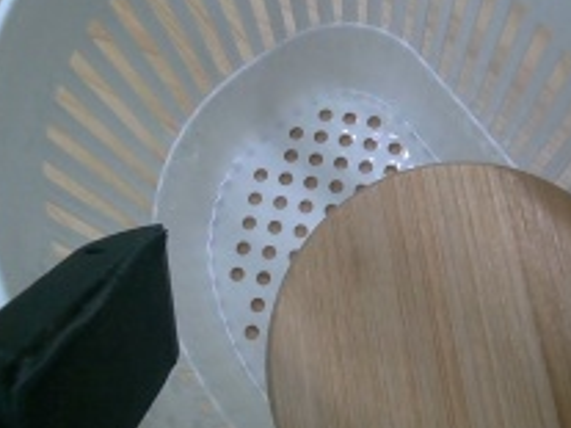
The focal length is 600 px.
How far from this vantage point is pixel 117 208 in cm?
15.4

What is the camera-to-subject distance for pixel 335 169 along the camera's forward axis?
0.202m

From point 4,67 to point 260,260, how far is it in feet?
0.330

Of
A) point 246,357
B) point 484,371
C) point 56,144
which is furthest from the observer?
point 246,357

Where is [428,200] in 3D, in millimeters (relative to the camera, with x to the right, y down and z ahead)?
(26, -2, 105)

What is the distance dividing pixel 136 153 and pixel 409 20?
0.085 meters

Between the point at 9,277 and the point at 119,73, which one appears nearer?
the point at 9,277

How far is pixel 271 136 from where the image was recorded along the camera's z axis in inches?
8.22

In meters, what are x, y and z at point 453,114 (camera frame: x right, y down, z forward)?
(0.054, -0.032, 0.187)

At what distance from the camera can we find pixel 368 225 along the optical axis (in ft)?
0.344

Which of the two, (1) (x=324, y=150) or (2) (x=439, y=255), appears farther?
(1) (x=324, y=150)

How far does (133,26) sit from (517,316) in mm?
106

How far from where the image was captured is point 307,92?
0.208 m

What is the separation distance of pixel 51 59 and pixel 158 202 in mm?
60

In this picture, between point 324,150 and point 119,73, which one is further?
point 324,150

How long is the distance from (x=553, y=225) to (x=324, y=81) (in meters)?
0.121

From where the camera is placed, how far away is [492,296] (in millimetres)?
98

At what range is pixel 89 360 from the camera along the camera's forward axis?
7.1 cm

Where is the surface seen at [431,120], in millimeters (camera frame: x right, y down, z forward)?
(49, -32, 196)

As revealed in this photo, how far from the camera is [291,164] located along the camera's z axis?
205 mm

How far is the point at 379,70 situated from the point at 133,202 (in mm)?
90

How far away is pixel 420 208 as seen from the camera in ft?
0.342

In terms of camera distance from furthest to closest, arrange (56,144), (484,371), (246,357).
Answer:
(246,357) → (56,144) → (484,371)
